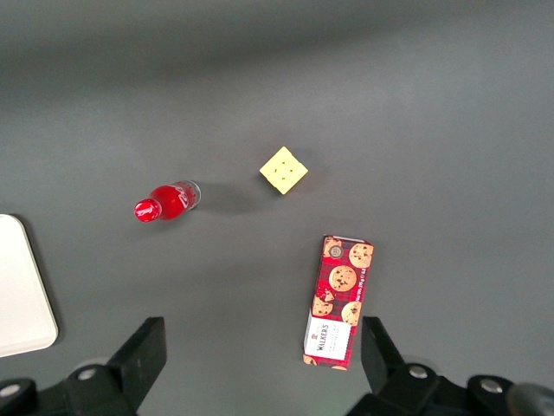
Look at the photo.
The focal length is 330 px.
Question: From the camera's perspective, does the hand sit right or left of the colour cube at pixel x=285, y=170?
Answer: Left.

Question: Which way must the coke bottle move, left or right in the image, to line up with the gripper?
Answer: Right.

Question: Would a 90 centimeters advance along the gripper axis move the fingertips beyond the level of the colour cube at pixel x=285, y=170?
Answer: Yep.

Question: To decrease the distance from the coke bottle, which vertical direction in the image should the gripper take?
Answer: Up.

